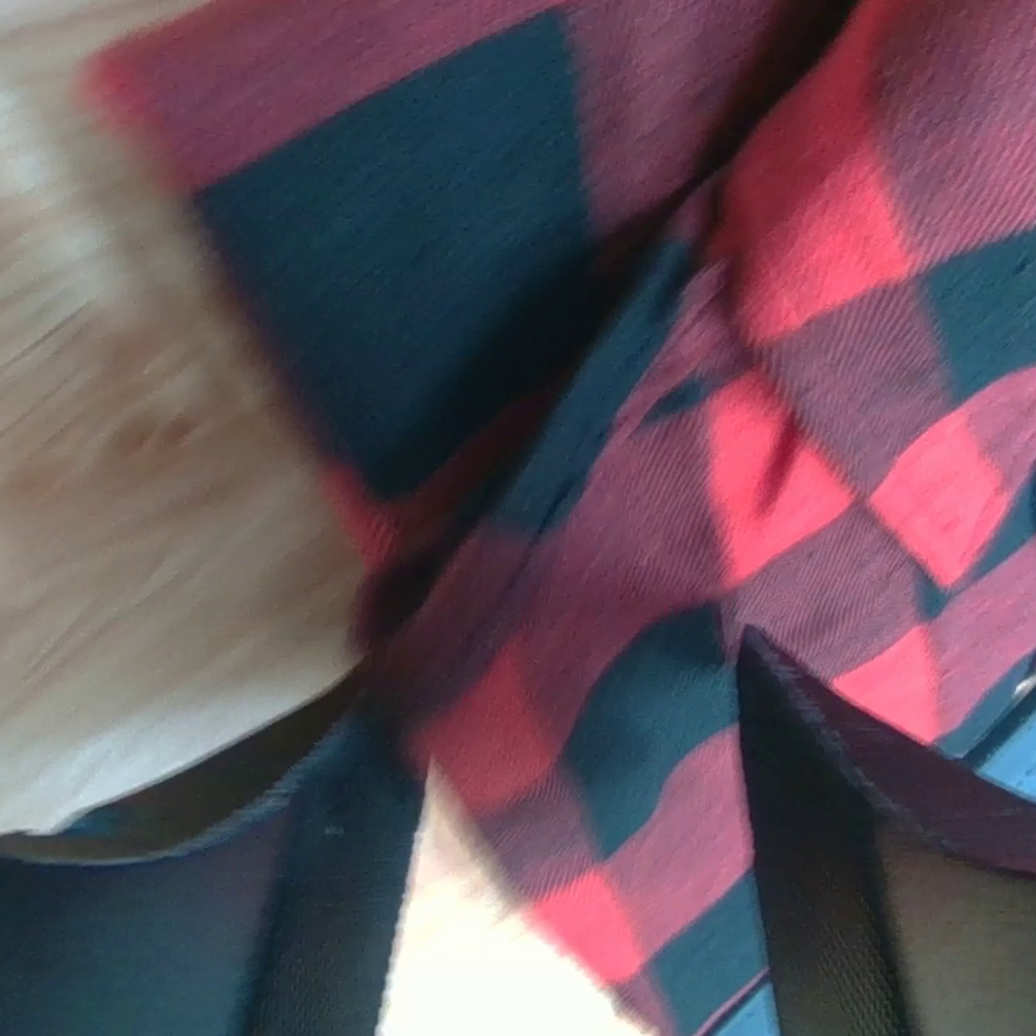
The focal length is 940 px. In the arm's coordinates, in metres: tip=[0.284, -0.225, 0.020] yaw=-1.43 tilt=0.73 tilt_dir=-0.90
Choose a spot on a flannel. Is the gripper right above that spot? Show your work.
Flannel: at (766, 297)
Spot straight below the gripper: (579, 645)
Gap right in the image ~ 0.015 m
Gap up in the image ~ 0.058 m
Image right, in the arm's axes = (cos(yaw), sin(yaw)) = (cos(-1.43), sin(-1.43)) = (0.140, -0.990)
Image up, in the arm's axes = (-sin(yaw), cos(yaw)) = (0.990, 0.140)
Move = gap right * image right + gap up * image up = 0.015 * (0.140, -0.990) + 0.058 * (0.990, 0.140) = (0.060, -0.007) m
New position = tip + move = (0.284, -0.225) + (0.060, -0.007) = (0.344, -0.232) m
Distance to move = sqrt(0.060**2 + (-0.007)**2) = 0.060 m
Lined up (within 0.02 m)? 0.060 >= 0.02, so no
